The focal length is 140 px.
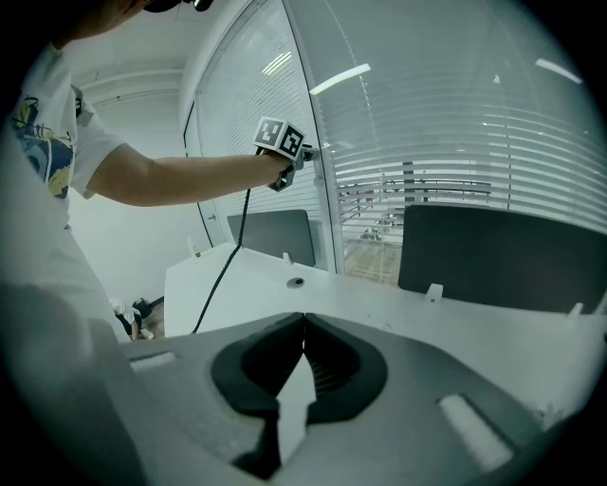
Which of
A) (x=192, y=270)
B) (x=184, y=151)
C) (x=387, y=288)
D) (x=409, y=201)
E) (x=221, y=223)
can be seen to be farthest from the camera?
(x=184, y=151)

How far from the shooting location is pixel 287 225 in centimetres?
57.6

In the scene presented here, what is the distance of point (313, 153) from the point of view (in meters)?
0.356

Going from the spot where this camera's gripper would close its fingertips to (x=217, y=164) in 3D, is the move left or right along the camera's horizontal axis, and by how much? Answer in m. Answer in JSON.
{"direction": "left", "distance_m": 0.142}

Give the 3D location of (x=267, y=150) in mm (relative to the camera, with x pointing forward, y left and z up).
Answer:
(266, 76, 191)

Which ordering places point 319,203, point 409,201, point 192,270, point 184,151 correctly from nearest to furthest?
point 409,201 → point 319,203 → point 192,270 → point 184,151

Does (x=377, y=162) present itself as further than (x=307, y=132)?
No

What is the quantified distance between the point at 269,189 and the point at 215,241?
149.2cm

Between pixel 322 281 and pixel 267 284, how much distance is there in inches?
8.20

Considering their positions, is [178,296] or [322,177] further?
[178,296]

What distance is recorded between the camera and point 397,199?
1.054 feet

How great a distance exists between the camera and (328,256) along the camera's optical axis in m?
0.518

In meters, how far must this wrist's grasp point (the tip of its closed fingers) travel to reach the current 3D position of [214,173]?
0.244

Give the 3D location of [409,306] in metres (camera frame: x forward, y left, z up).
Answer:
(0.298, -0.265, -0.162)

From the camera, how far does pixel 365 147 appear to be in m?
0.327

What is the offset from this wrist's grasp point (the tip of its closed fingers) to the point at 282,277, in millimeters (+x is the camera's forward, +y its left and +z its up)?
(443, 80, -87)

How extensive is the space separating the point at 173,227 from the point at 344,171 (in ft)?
7.899

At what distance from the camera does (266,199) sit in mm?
652

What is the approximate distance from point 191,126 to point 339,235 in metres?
2.007

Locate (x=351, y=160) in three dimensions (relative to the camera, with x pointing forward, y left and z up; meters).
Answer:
(0.366, -0.134, 0.231)

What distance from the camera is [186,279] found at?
66.7cm

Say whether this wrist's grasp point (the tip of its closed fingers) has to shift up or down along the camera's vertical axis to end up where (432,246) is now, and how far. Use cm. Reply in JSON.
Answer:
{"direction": "up", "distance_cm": 4.3}

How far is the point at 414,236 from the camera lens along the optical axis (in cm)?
29.3

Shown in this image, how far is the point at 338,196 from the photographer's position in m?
0.431

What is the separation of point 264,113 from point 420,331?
2.905ft

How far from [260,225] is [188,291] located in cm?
48.2

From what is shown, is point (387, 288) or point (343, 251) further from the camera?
point (343, 251)
